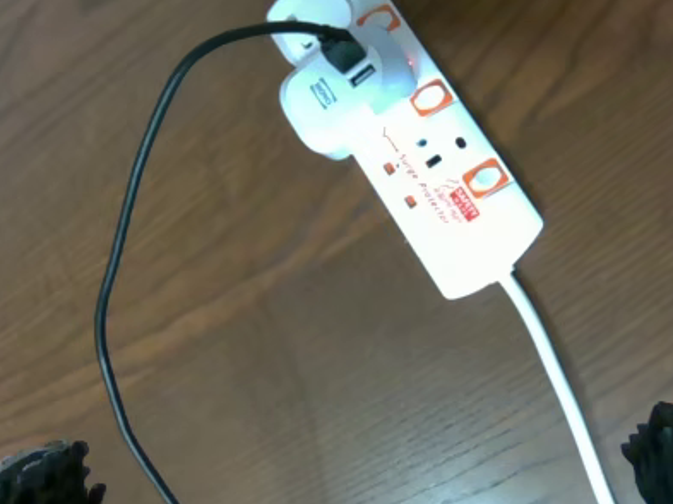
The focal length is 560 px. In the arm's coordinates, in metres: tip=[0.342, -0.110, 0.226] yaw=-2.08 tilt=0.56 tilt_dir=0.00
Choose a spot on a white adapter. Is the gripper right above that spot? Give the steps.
White adapter: pixel (382, 114)
Spot straight below the gripper: (463, 349)
Offset right in the picture ≈ -0.036 m
Offset up in the picture ≈ 0.126 m
Picture right, in the arm's axes = (cos(yaw), sin(yaw)) = (cos(-2.08), sin(-2.08)) = (-0.487, -0.873)
Picture up, in the arm's axes = (-sin(yaw), cos(yaw)) = (0.873, -0.487)
Move = offset right × picture right + offset up × picture up = -0.036 × (-0.487, -0.873) + 0.126 × (0.873, -0.487) = (0.128, -0.030) m
New position = tip + move = (0.342, -0.110) + (0.128, -0.030) = (0.470, -0.140) m
Length of the move = √(0.128² + (-0.030)²) = 0.131 m
Lined up (within 0.02 m)? 0.131 ≥ 0.02, so no
